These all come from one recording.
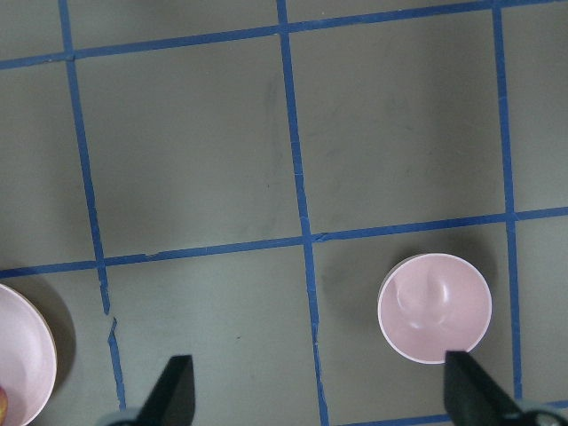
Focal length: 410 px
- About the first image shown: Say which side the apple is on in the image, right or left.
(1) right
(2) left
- (2)
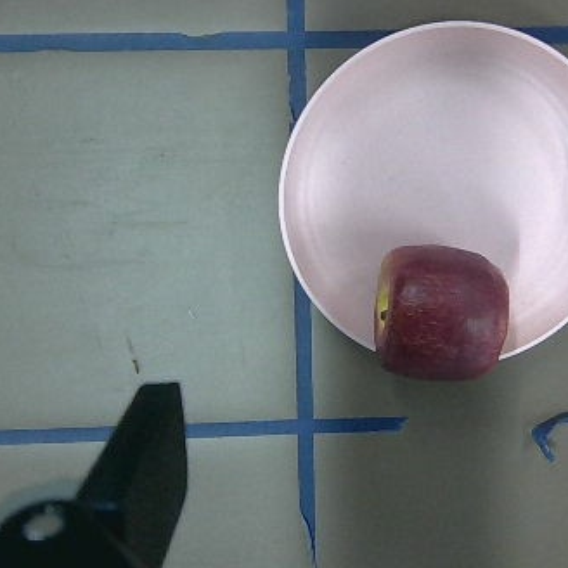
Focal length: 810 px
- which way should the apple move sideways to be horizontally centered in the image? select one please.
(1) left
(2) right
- (1)
